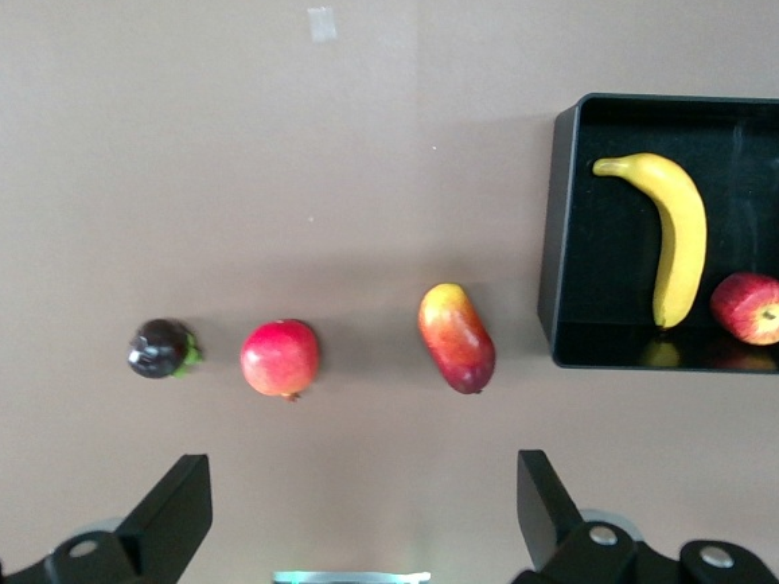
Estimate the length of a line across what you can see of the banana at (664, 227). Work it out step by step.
Real size: about 16.1 cm
Opposite edges: (634, 153), (693, 298)
Size in pixels = sqrt((693 - 634)^2 + (298 - 153)^2) = 157 px
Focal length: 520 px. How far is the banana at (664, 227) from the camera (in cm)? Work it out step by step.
Distance from the camera = focal length * real size / size in pixels = 520 * 16.1 / 157 = 53.3 cm
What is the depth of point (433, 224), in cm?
54.6
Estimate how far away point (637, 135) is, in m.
0.52
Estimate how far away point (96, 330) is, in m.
0.58
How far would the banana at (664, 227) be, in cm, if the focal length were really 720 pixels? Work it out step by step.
Distance from the camera = focal length * real size / size in pixels = 720 * 16.1 / 157 = 73.8 cm
